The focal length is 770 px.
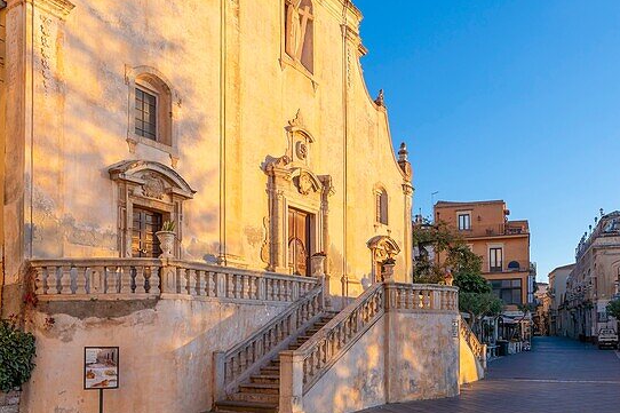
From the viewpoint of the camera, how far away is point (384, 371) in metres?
17.2

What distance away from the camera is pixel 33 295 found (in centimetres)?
1320

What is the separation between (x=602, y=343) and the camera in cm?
5470

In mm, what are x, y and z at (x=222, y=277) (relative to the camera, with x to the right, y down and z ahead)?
(-1625, 1298, 14831)

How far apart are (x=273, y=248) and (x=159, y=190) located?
5.18 meters

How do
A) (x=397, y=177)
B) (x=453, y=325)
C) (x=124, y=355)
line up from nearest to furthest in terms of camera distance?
1. (x=124, y=355)
2. (x=453, y=325)
3. (x=397, y=177)

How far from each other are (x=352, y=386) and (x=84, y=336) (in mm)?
5440

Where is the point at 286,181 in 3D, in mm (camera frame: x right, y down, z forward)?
(-647, -730, 21821)

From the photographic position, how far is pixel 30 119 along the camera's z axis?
1384cm

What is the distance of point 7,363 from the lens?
41.7 ft

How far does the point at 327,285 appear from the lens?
2239 cm

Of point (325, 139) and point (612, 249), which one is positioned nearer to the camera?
point (325, 139)

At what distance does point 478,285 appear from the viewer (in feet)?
143

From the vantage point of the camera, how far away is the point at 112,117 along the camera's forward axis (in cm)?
1584

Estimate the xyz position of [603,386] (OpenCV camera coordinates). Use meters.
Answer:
(8.52, 5.18, 22.68)

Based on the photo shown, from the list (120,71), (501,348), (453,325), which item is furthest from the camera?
(501,348)

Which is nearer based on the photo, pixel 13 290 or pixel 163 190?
pixel 13 290

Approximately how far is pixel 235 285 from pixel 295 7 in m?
11.5

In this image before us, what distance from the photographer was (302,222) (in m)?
23.4

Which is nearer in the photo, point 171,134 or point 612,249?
point 171,134

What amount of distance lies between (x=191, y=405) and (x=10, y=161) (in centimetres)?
529

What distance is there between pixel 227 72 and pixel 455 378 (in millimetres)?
9420

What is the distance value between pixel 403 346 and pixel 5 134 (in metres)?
9.40
